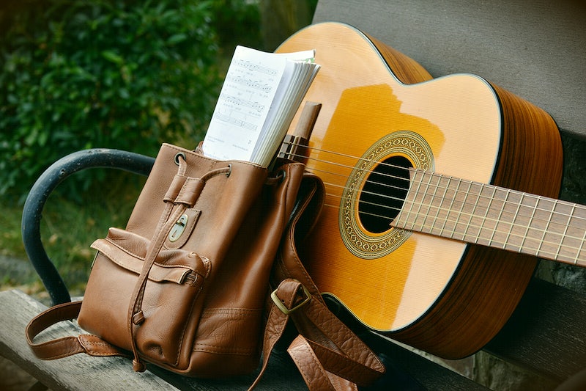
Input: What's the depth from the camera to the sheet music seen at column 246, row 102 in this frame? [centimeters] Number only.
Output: 91.7
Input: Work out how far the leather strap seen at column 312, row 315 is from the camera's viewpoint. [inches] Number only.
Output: 33.2
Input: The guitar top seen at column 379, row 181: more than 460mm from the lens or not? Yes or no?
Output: yes
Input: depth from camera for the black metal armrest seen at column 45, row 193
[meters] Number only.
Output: 0.947
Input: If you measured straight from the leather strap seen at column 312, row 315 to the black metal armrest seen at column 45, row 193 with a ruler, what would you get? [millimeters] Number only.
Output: 344
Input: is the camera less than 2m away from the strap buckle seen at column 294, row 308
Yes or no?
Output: yes
